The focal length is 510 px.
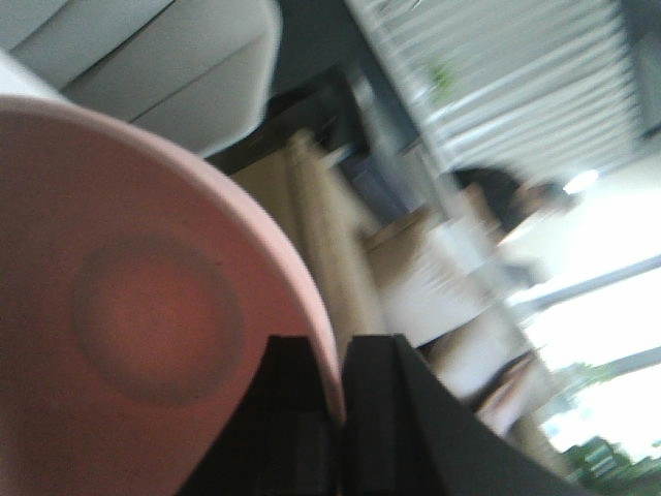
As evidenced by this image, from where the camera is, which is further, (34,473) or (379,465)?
(34,473)

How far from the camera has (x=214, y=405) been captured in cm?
16.1

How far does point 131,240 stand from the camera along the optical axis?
0.498 feet

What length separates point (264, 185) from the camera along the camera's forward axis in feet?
5.28

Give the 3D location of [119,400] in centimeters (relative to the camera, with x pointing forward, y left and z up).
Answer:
(16.7, 6.8, -5.4)

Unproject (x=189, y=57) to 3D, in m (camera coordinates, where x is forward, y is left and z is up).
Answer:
(1.014, 0.273, 0.354)

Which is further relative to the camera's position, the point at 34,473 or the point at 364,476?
the point at 34,473

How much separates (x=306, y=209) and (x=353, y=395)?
137.7 cm

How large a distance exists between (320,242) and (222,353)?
121.3 centimetres

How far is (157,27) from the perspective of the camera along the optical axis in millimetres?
987

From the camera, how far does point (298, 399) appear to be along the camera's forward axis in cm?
9.2

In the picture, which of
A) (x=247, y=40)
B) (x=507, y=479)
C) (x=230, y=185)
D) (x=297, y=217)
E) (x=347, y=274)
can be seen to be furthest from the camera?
(x=297, y=217)

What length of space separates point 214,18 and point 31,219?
3.143 ft

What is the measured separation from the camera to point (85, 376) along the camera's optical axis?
0.17 m

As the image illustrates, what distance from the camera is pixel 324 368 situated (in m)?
0.10

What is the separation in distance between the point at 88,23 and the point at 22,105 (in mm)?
984

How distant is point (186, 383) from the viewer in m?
0.16

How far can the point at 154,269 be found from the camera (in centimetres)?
15.6

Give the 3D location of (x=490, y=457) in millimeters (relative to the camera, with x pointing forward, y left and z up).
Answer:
(72, -23, -31)

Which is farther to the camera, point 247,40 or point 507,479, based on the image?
point 247,40

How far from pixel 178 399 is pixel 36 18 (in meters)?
0.95

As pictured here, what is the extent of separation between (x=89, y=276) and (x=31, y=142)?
0.06 metres

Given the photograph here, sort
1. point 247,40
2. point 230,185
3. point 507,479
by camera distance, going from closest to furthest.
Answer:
point 507,479, point 230,185, point 247,40
